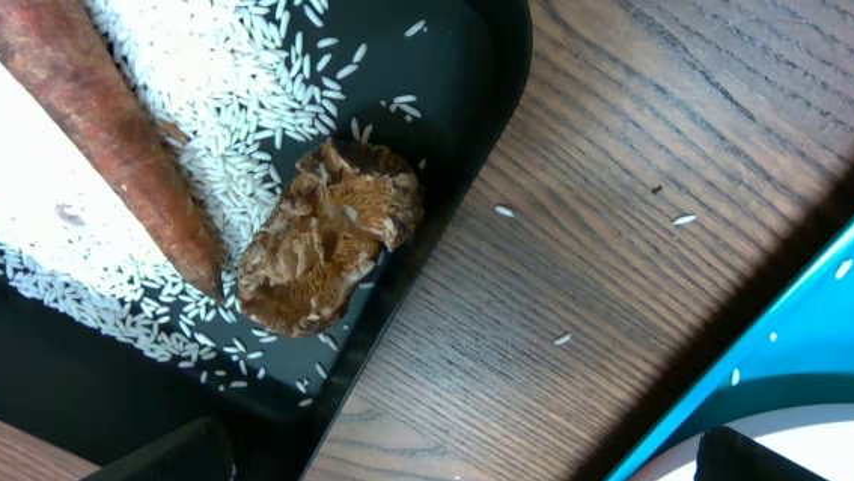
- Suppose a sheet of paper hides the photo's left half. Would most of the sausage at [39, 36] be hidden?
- Yes
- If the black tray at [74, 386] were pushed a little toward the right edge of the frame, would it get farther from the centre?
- No
